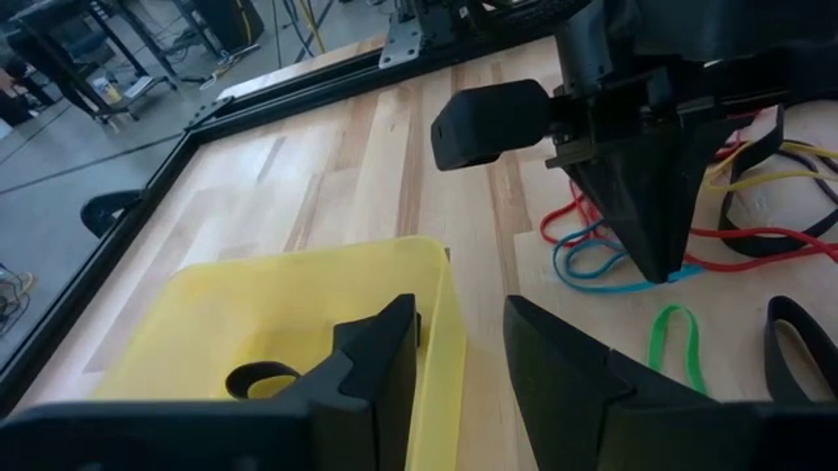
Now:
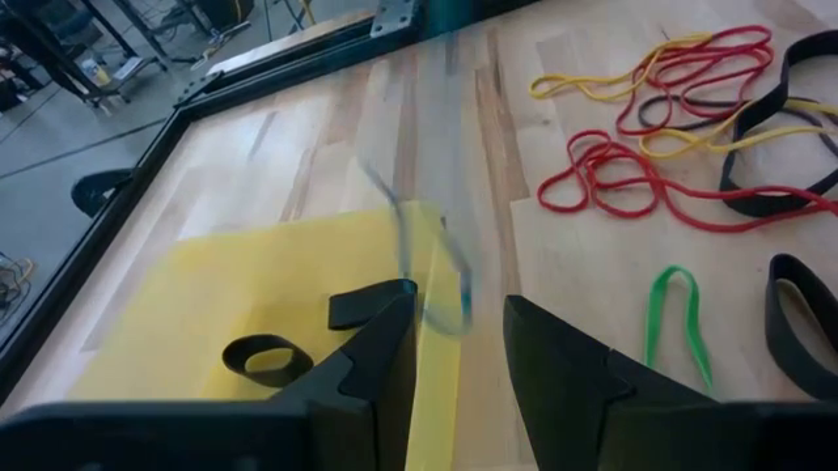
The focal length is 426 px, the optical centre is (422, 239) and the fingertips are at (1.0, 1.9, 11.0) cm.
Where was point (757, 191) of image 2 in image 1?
[755, 233]
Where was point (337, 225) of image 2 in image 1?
[343, 254]
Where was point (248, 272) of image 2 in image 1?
[253, 299]
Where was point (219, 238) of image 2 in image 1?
[226, 262]
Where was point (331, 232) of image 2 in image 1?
[337, 260]
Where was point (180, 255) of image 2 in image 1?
[187, 278]
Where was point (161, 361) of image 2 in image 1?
[165, 386]
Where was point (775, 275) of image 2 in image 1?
[774, 316]
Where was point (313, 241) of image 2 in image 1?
[320, 270]
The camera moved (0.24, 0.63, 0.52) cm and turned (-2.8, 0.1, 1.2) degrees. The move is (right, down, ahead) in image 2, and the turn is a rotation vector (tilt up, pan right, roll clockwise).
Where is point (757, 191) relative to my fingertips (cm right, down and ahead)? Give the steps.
Same point in image 1: (755, 233)
Lens distortion: small, but the point shifts too little to triangulate reliably
Depth by eye: about 20.2 cm
Right of the camera: about 16.1 cm
Down from the camera: about -2.3 cm
From the fingertips = (right, down, depth) - fingertips = (16.1, -2.3, 20.2) - (1.0, 1.9, 11.0) = (15.1, -4.2, 9.2) cm
Between the fingers? no
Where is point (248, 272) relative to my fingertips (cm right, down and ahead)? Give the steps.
Same point in image 1: (253, 299)
Lens distortion: small
With the camera's turn undone = (253, 299) rotated by (2.8, -0.1, -1.2) degrees = (254, 281)
Disparity in y = 281 - 272 = 9 px, too small to triangulate
Depth by eye: about 27.1 cm
Right of the camera: about -11.2 cm
Down from the camera: about 2.2 cm
From the fingertips = (right, down, depth) - fingertips = (-11.2, 2.2, 27.1) - (1.0, 1.9, 11.0) = (-12.2, 0.3, 16.1) cm
Between the fingers? no
